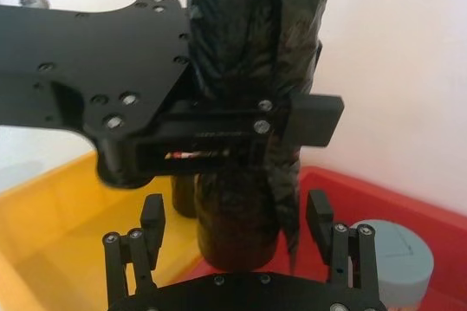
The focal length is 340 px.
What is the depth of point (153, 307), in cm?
10.2
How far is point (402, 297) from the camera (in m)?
0.184
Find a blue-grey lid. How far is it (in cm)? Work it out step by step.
Pixel: (405, 257)
Edge pixels: (385, 221), (416, 303)
Apparent size = sqrt((416 - 385)^2 + (303 - 221)^2) = 88 px
Actual size: about 4.9 cm
Depth = focal length * actual size / apparent size = 340 * 4.9 / 88 = 18.9 cm
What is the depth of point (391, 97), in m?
0.251
